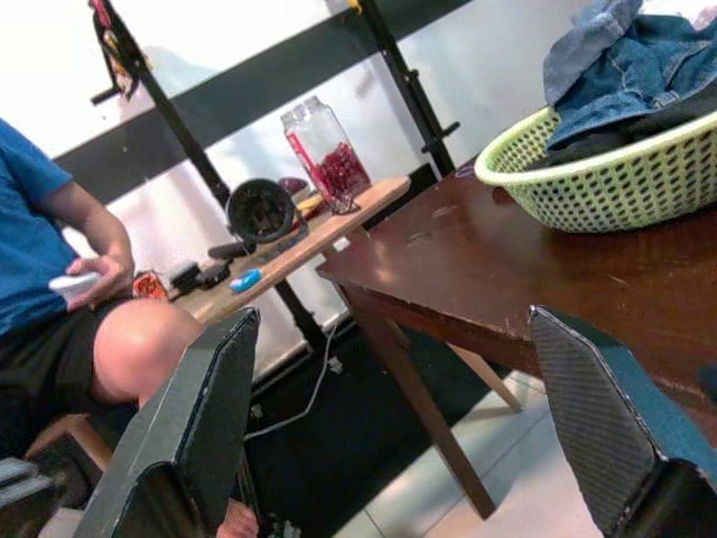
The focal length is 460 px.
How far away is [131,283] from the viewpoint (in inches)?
35.72

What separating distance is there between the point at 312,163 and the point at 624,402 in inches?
40.37

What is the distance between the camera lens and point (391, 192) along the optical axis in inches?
38.01

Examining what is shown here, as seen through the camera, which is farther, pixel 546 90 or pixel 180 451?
pixel 546 90

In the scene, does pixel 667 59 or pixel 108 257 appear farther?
pixel 108 257

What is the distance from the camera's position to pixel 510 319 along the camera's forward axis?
40.5cm

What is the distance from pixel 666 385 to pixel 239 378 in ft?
0.938

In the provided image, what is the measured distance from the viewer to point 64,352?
30.27 inches

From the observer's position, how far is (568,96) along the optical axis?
55.2cm

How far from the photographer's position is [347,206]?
103.7cm

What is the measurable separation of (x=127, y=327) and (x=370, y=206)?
516 mm

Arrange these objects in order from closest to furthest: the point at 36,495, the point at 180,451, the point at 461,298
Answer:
the point at 180,451 < the point at 36,495 < the point at 461,298

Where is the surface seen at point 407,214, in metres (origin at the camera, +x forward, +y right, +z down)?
(0.825, 0.091, -0.088)

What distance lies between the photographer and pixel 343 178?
1.078 meters

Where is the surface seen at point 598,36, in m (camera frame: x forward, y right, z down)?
(0.516, 0.273, -0.256)

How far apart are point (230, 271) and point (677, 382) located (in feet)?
3.111

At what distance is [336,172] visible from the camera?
1071 millimetres

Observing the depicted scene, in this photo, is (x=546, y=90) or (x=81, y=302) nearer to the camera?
(x=546, y=90)

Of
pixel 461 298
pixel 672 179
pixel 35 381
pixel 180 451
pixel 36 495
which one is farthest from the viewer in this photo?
pixel 35 381

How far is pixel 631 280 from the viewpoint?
373mm

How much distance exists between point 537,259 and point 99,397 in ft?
2.270

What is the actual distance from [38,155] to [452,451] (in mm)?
1027

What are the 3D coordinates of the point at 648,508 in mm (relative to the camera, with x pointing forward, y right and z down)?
(71, 45, 38)
